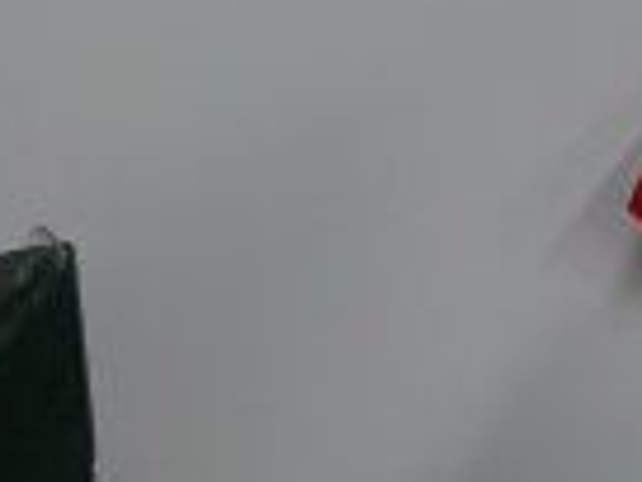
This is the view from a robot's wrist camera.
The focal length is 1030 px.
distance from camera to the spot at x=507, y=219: 0.19 meters
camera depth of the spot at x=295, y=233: 0.20 meters
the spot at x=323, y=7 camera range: 0.24 meters
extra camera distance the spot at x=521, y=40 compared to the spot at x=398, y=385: 0.05 meters
